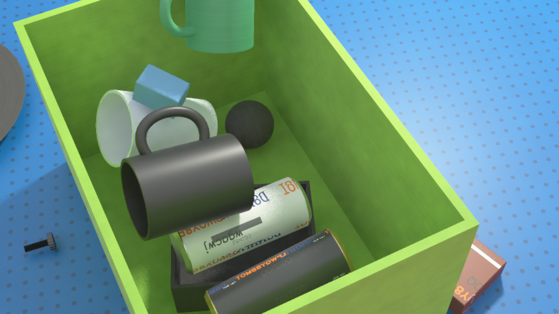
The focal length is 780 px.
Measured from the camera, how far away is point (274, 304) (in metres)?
0.694

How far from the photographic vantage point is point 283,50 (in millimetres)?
836

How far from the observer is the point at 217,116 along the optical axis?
939 millimetres

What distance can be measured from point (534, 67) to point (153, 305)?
1.837 feet

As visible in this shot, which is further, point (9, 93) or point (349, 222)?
point (9, 93)

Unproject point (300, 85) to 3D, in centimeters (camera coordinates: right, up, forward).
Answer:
(2.2, 7.6, 82.9)

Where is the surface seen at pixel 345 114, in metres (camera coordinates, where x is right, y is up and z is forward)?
(0.063, 0.041, 0.740)

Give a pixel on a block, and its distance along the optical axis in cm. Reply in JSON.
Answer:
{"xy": [160, 89], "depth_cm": 74.9}

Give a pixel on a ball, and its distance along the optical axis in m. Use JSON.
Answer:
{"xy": [250, 123], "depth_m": 0.866}

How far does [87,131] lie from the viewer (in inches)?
34.30

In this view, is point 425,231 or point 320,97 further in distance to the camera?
point 320,97

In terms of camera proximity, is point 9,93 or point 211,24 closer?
point 211,24

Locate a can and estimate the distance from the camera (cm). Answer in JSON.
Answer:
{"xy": [282, 276], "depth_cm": 69.6}

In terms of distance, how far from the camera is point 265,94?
3.145 feet

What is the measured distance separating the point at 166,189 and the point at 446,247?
23.7 centimetres

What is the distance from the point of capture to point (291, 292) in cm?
69.5

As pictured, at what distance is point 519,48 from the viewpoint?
39.57 inches

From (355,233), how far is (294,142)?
141 mm

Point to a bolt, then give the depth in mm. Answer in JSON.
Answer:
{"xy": [42, 243], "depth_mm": 823}

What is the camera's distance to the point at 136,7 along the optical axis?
0.772 meters

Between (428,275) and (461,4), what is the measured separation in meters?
0.547
